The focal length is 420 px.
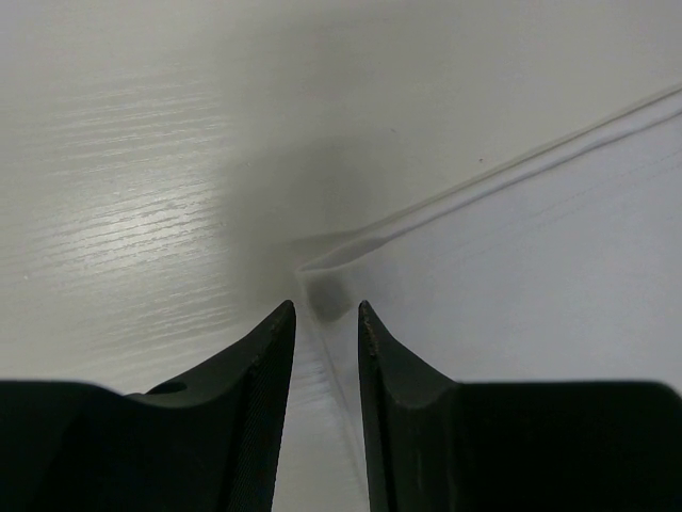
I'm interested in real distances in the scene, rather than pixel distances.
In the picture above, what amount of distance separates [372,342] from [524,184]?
0.349 ft

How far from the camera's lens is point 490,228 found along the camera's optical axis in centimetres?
17.0

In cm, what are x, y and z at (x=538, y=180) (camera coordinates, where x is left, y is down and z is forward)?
(-8.0, -3.2, 16.9)

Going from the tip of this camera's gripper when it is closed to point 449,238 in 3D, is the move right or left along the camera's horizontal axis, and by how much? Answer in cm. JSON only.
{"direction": "right", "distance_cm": 5.0}

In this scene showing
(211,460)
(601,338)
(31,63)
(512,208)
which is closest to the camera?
(211,460)

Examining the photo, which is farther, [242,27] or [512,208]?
[512,208]

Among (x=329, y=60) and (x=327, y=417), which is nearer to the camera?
(x=329, y=60)

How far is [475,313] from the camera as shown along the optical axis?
0.18 metres

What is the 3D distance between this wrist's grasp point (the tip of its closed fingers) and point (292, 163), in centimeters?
5.3

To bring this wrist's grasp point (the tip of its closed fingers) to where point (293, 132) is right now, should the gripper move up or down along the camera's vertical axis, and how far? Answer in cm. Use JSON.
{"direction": "up", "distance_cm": 6.2}

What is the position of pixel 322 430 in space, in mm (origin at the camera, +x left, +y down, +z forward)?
(8, 74, 181)

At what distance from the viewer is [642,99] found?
0.548ft

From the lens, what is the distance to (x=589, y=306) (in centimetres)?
18.6

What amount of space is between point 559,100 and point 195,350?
17.3 cm

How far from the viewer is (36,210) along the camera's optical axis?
14.4cm

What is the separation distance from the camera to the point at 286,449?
18.1 cm

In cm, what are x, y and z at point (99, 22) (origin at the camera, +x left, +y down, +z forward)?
(7.8, -7.7, 13.4)

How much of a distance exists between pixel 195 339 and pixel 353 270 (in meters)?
0.07

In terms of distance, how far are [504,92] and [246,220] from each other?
0.11m

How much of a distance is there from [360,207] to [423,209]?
0.03m

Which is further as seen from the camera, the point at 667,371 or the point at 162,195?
the point at 667,371

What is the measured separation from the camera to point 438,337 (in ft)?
0.59

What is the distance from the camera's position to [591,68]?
16.1 cm

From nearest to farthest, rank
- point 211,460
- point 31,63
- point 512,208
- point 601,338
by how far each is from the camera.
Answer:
point 211,460 → point 31,63 → point 512,208 → point 601,338

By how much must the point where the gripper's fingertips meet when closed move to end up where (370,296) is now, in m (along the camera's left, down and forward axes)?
(-0.018, -0.002, 0.021)

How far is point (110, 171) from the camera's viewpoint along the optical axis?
14.5 cm

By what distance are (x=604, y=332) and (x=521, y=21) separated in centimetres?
13.8
